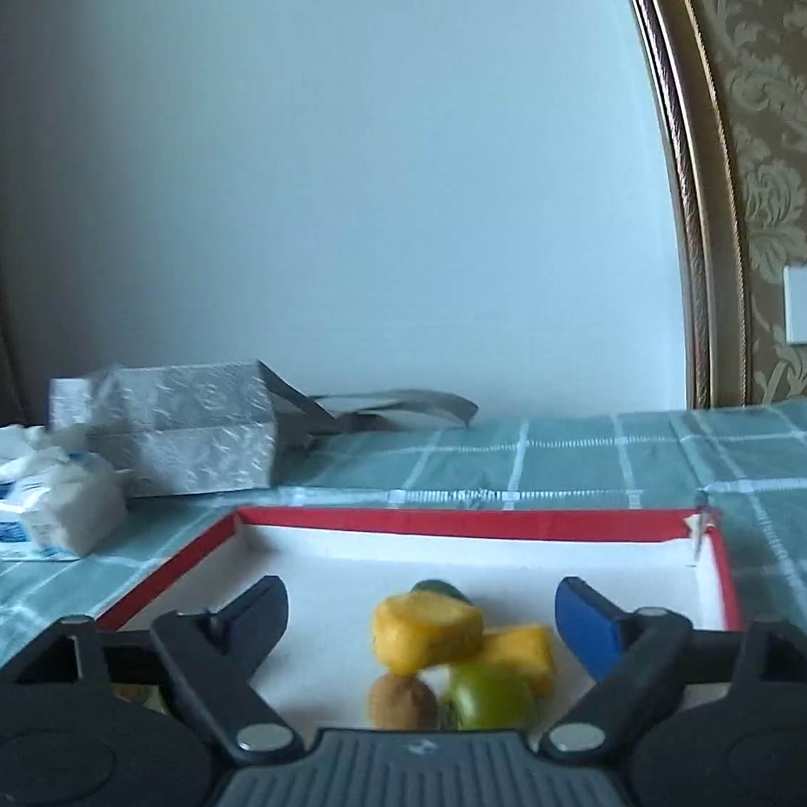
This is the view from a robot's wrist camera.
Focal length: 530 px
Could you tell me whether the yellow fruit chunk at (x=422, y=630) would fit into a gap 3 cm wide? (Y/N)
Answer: N
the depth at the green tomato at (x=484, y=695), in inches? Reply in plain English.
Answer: The camera sees the green tomato at (x=484, y=695) at a depth of 7.2 in.
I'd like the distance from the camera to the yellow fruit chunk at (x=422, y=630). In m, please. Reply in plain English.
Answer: The range from the camera to the yellow fruit chunk at (x=422, y=630) is 0.201 m.
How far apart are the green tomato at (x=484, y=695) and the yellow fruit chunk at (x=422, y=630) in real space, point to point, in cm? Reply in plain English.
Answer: distance from the green tomato at (x=484, y=695) to the yellow fruit chunk at (x=422, y=630) is roughly 3.6 cm
